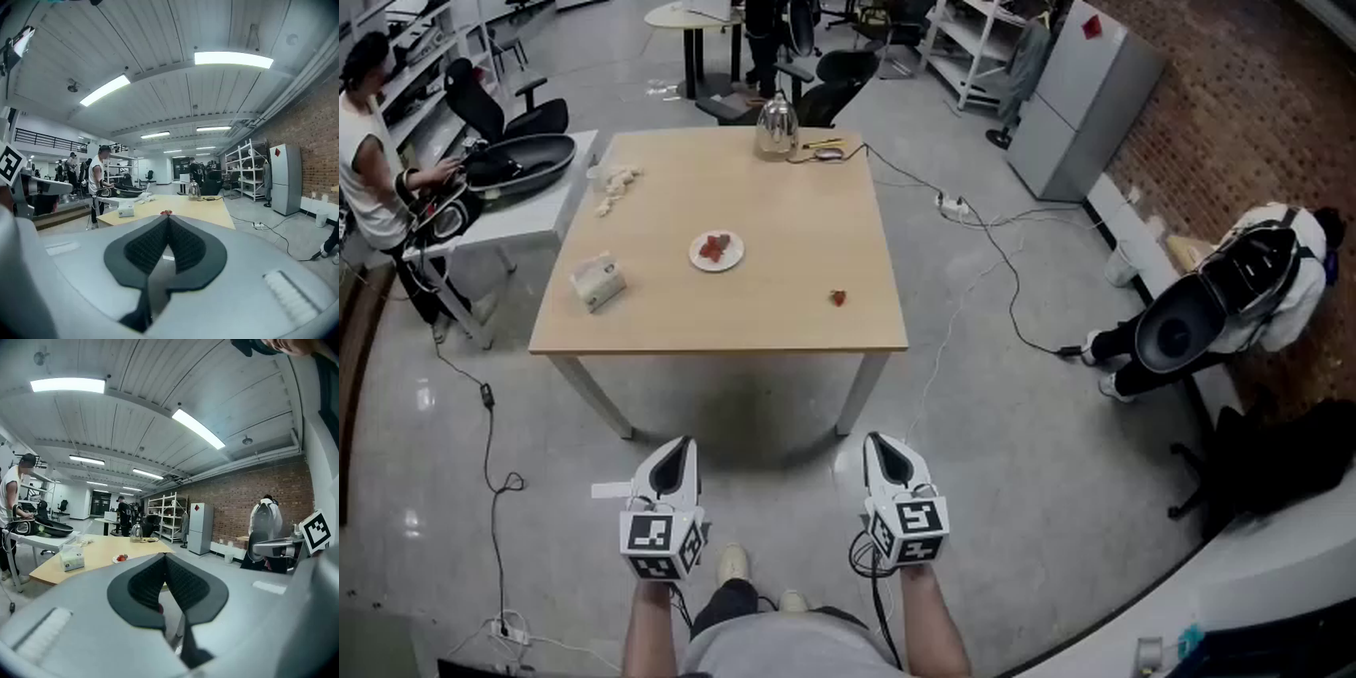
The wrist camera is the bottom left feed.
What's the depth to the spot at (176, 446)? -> approx. 2.36 metres
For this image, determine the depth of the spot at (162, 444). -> approx. 2.31 metres
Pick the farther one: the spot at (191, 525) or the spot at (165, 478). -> the spot at (165, 478)
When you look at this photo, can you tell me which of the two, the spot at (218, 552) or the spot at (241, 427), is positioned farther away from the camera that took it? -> the spot at (218, 552)
